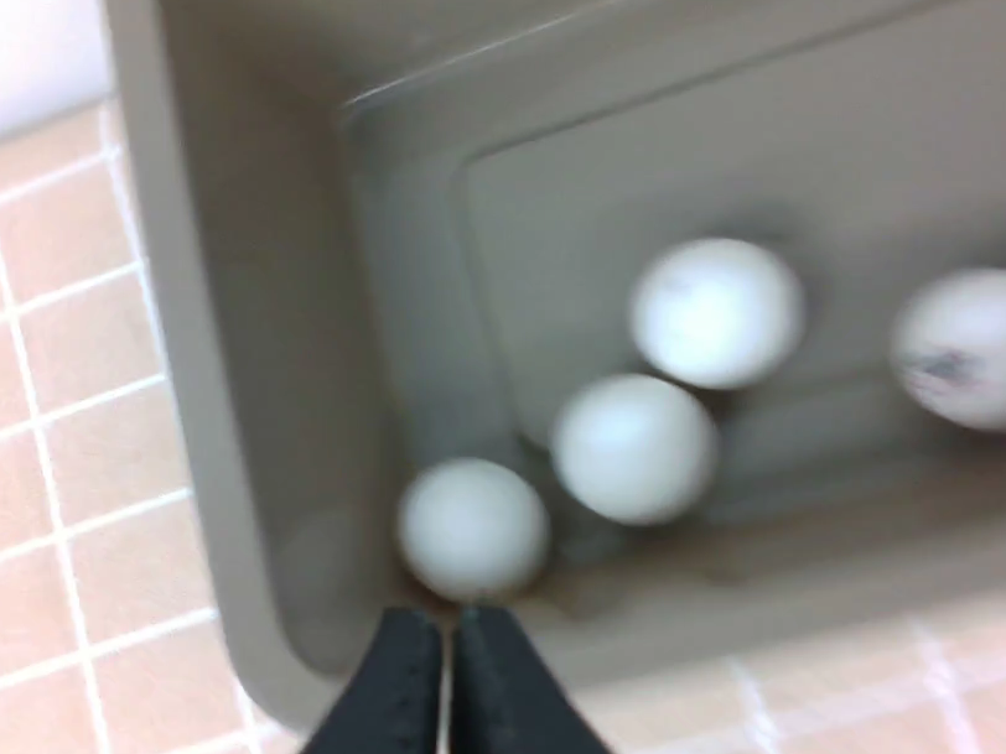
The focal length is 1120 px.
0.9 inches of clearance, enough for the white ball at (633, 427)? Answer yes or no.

no

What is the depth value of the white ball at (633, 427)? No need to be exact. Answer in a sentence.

The depth at the white ball at (633, 427) is 11 inches.

